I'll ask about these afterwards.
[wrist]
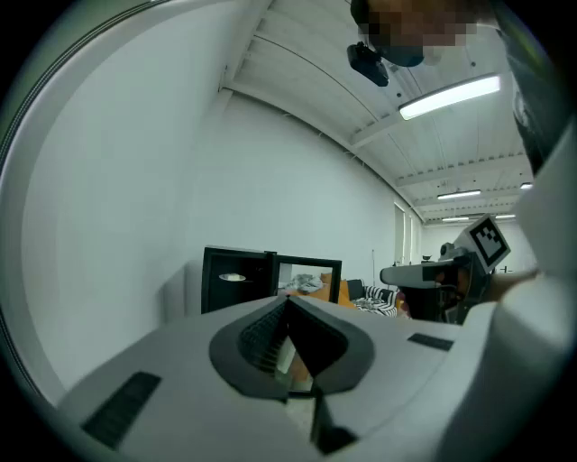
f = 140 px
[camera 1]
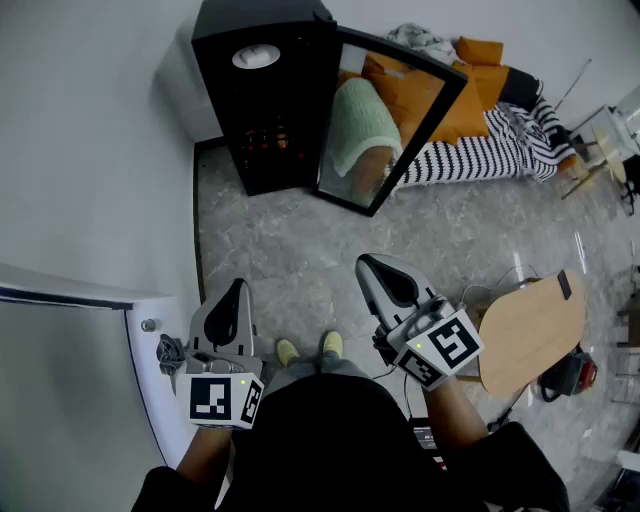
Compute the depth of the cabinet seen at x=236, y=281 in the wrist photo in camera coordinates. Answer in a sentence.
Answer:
Seen from the camera, the cabinet seen at x=236, y=281 in the wrist photo lies at a depth of 73.9 cm.
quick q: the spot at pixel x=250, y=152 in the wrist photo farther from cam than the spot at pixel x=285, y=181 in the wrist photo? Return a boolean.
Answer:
False
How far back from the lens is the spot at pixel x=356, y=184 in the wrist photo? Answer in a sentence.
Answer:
The distance between the lens and the spot at pixel x=356, y=184 in the wrist photo is 207.8 cm.
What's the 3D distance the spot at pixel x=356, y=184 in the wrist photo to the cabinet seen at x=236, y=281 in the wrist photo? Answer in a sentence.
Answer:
The direct distance between the spot at pixel x=356, y=184 in the wrist photo and the cabinet seen at x=236, y=281 in the wrist photo works out to 223.6 cm.
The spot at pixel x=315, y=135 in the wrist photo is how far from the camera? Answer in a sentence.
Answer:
The picture puts the spot at pixel x=315, y=135 in the wrist photo at a depth of 167.2 cm.
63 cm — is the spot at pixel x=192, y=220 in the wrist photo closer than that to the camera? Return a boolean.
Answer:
False
